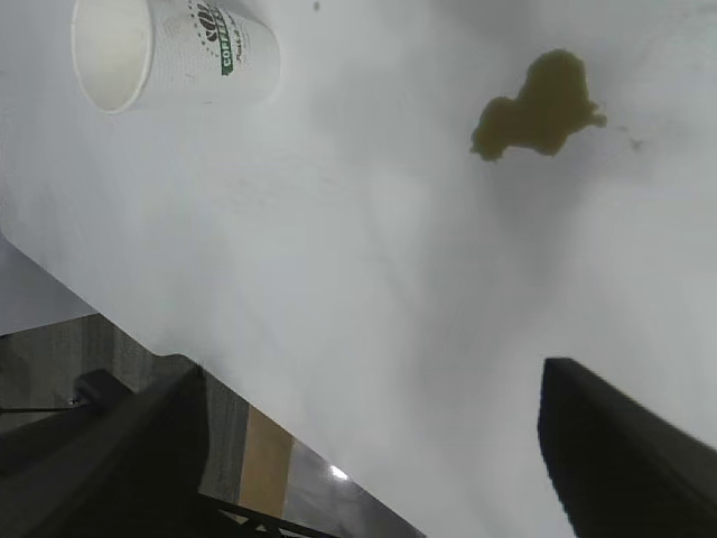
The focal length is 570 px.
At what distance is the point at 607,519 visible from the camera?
9.3cm

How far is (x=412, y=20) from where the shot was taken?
338 mm

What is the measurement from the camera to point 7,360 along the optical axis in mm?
2735

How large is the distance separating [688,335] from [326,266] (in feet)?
0.74

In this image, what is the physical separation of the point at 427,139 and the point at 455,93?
0.103 feet

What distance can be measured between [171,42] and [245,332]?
232 mm

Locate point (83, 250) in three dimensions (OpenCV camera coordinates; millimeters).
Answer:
(-293, -6, 608)

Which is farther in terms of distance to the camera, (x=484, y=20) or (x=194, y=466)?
(x=484, y=20)

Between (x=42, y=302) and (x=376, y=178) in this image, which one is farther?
(x=42, y=302)

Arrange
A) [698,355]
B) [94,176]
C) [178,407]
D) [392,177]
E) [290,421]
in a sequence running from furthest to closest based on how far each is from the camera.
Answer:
1. [94,176]
2. [290,421]
3. [392,177]
4. [698,355]
5. [178,407]

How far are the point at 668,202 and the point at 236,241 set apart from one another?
0.31 m

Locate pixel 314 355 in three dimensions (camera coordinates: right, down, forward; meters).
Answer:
(-0.035, 0.073, 0.423)

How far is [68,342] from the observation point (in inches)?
93.21

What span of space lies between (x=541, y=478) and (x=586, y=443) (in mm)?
257

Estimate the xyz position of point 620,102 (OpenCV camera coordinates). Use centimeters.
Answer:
(12.3, -7.4, 27.7)

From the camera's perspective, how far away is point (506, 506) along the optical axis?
13.58 inches

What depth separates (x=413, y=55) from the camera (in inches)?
13.44

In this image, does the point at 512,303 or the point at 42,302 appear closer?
the point at 512,303

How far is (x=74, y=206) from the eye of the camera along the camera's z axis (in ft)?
2.00

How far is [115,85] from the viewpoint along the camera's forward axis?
1.140 ft

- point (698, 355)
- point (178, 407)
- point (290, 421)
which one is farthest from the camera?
point (290, 421)

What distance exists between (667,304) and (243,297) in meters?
0.30

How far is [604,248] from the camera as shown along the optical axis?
0.29 m
